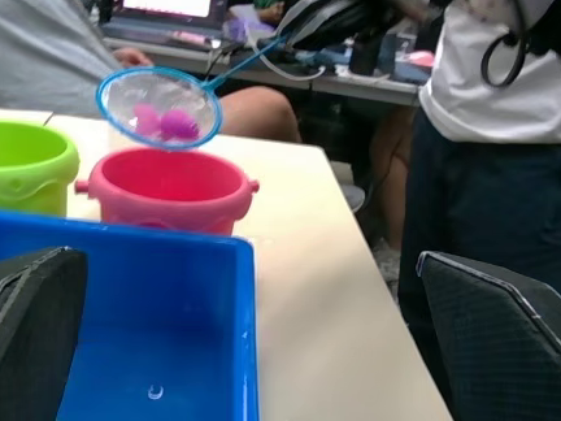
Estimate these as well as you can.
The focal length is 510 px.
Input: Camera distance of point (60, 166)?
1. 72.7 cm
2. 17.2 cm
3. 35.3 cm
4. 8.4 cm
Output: 3
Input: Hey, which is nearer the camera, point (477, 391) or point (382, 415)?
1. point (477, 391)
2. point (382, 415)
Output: 1
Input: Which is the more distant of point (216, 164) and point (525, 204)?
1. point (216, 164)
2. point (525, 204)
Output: 2
